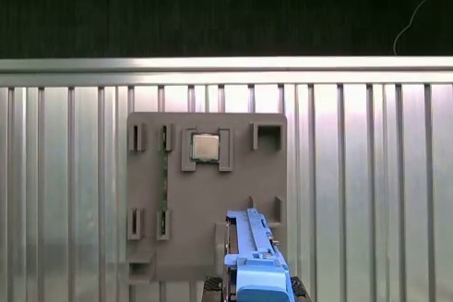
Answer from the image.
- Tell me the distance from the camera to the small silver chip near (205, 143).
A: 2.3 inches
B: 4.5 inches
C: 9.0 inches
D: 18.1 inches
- D
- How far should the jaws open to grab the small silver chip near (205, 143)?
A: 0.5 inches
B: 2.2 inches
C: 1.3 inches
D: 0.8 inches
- C
